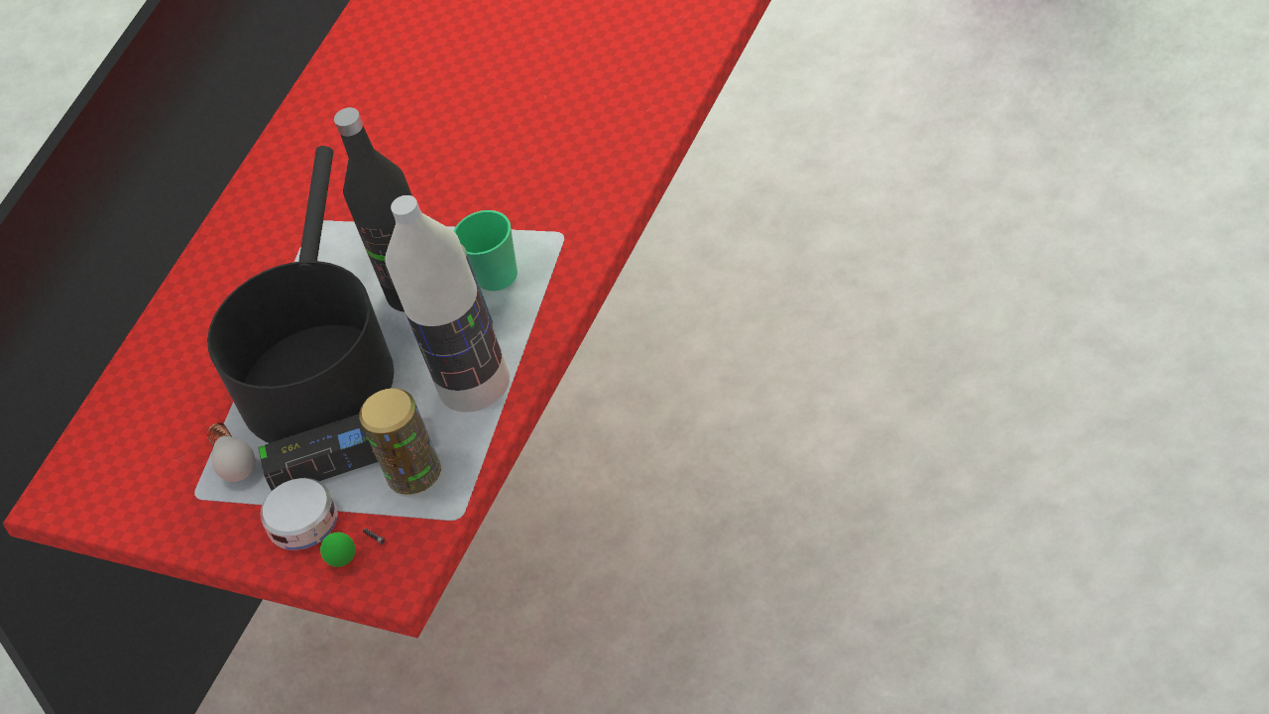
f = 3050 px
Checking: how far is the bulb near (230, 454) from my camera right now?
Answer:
I'd estimate 357 cm.
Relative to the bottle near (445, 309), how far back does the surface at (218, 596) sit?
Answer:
Just about 85 cm.
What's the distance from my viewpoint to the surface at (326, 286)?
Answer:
It's about 368 cm away.
